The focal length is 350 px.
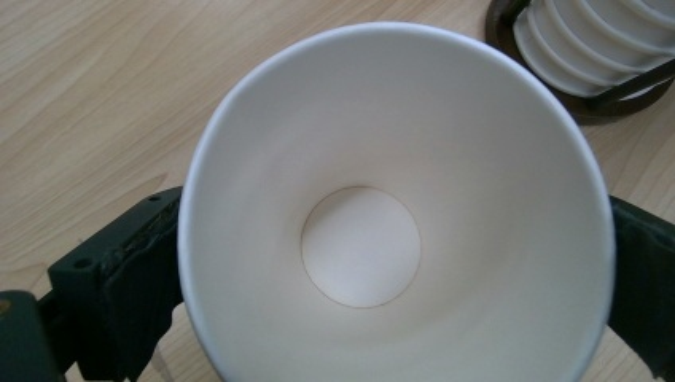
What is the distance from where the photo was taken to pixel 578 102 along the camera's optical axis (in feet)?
0.60

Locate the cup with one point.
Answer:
(390, 215)

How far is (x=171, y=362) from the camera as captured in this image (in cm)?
16.2

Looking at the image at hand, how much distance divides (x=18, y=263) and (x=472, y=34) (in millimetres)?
273

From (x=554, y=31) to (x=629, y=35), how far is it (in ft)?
0.10

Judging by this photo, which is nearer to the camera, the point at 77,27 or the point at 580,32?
the point at 580,32

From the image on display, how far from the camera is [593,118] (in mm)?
189

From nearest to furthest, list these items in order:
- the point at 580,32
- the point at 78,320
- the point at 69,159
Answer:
the point at 78,320 < the point at 580,32 < the point at 69,159

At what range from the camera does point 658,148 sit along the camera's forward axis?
0.19 meters

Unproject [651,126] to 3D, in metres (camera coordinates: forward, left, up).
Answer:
(0.195, -0.178, 0.037)

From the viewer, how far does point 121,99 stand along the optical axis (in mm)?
189

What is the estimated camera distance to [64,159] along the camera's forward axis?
181 millimetres

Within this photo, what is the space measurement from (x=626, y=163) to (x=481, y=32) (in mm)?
109

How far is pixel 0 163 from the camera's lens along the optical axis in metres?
0.18

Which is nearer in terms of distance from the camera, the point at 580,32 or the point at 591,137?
the point at 580,32

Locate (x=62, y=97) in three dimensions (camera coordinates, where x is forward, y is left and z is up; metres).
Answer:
(0.188, 0.151, 0.051)

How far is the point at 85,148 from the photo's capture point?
0.600 ft

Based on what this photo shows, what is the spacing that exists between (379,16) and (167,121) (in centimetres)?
13.6
